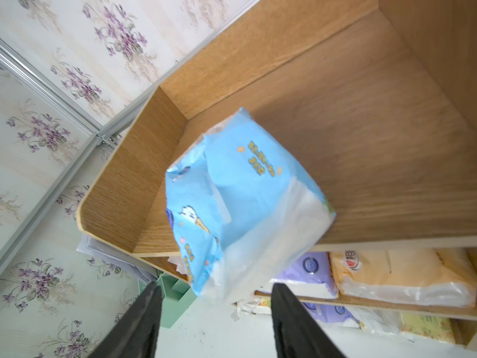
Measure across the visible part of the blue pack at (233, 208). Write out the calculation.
Physical size ≈ 9.7 cm
Endpoints: (180, 252), (295, 159)
Apparent size = √((295 − 180)² + (252 − 159)²) = 148 px
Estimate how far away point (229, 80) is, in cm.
32.0
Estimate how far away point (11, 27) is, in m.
0.505
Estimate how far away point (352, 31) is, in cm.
22.7
